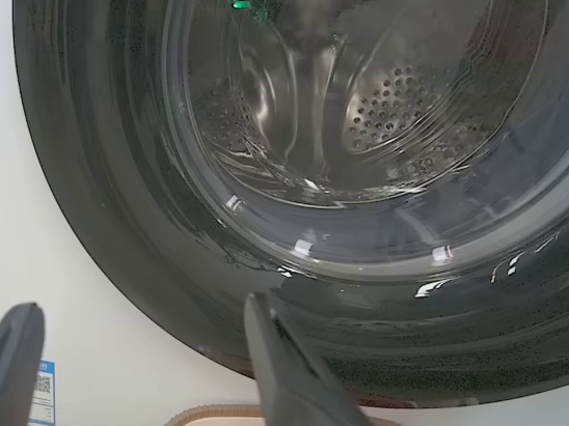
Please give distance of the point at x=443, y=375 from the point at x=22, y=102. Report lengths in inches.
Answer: 14.4 in.
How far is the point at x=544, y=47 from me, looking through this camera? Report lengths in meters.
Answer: 0.372 m.
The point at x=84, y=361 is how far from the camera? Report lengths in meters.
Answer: 0.461 m.
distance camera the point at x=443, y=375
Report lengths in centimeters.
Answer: 41.3 cm.
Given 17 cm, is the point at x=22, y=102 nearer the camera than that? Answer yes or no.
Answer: No.
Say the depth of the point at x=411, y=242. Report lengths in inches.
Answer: 16.9 in.
